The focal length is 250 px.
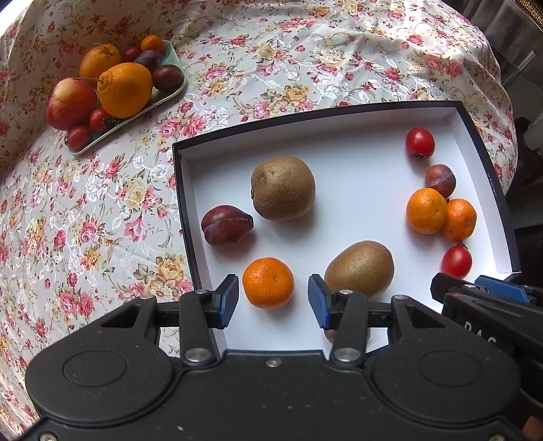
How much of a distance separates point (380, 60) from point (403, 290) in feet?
0.97

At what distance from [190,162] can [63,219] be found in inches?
7.24

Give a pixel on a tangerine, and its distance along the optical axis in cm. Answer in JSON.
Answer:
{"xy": [267, 282], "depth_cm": 18.5}

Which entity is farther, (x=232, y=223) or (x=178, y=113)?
(x=178, y=113)

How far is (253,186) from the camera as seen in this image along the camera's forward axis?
202 millimetres

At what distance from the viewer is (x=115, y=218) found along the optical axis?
231mm

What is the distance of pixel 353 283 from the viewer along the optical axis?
175 mm

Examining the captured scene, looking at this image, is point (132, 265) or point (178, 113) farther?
point (178, 113)

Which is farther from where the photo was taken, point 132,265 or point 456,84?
point 456,84

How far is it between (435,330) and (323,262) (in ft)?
0.51

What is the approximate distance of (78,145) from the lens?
9.37 inches

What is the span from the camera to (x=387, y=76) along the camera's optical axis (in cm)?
27.0

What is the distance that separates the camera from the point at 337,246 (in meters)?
0.22

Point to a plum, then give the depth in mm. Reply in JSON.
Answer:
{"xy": [226, 224], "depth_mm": 196}

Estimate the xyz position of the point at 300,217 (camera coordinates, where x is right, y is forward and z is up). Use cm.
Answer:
(2.4, 22.7, 0.3)

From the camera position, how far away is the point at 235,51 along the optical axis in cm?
28.5

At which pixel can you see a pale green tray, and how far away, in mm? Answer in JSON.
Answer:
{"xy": [163, 91], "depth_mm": 261}

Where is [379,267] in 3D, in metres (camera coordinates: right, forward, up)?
(0.079, 0.176, -0.035)

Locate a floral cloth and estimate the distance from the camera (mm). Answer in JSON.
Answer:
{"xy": [305, 61], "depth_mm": 274}

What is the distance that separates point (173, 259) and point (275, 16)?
386 mm

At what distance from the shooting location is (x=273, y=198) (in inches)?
7.44
